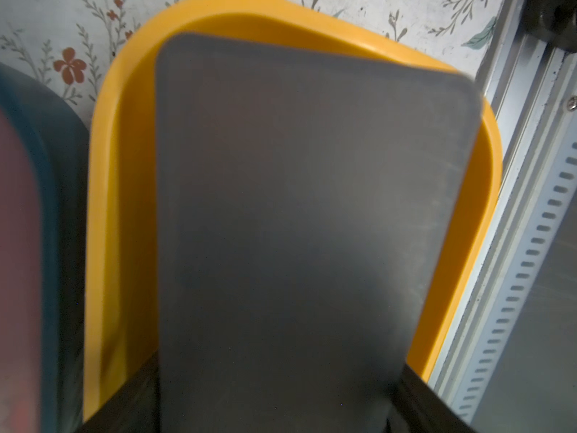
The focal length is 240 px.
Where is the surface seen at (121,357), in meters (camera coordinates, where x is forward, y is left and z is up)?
(0.087, 0.061, -0.049)

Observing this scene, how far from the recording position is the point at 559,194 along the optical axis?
0.681ft

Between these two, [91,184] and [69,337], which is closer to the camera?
[91,184]

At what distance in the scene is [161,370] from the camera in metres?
0.07

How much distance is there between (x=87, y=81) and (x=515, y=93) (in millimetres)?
259

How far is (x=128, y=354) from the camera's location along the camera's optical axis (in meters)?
0.09

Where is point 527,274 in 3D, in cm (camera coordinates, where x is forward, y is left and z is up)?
(22.5, -21.3, -4.9)

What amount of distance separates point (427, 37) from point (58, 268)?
20.9 cm

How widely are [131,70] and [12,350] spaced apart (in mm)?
102

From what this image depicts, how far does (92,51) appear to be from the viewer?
0.344 ft

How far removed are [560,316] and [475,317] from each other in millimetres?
105

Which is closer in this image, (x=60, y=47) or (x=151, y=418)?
(x=151, y=418)

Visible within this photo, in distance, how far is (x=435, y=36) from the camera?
0.15 m

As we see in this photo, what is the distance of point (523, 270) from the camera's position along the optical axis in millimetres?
222

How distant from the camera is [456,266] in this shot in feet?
0.38

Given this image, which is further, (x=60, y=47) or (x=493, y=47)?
(x=493, y=47)

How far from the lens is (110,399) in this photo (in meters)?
0.06

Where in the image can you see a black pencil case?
[305, 224]
